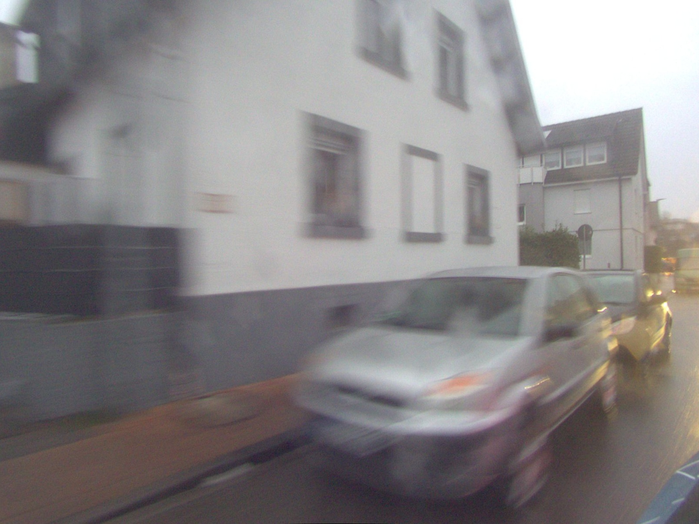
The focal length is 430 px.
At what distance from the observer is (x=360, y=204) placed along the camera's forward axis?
672cm

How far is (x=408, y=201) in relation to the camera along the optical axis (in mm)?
7664

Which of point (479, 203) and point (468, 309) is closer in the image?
point (468, 309)

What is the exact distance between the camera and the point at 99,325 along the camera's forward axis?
12.7 feet

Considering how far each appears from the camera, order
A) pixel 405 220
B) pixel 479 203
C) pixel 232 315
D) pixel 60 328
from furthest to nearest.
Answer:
pixel 479 203 → pixel 405 220 → pixel 232 315 → pixel 60 328

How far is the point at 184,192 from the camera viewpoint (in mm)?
4806

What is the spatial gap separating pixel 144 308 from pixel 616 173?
27.0 m

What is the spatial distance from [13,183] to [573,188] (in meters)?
26.9

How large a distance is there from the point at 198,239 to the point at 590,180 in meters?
26.5

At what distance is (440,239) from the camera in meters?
8.53

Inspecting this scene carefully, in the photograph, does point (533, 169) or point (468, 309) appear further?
point (533, 169)

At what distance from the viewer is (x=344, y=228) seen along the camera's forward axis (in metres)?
6.39

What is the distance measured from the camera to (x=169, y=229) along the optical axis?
176 inches

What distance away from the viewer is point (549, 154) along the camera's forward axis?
1086 inches

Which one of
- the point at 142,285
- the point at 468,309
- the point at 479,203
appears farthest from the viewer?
the point at 479,203

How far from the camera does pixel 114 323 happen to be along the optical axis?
3913 millimetres

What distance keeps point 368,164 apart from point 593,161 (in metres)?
24.2

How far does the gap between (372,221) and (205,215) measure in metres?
2.94

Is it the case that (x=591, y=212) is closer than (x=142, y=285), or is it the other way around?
(x=142, y=285)

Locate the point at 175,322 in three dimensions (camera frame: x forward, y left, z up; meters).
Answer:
(4.74, 1.91, -0.64)

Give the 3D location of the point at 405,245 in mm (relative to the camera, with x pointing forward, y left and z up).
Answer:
(7657, -978, 285)

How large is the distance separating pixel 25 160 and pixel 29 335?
5.94 m

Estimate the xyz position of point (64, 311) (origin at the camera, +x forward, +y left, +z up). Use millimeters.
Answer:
(3861, 2559, -429)
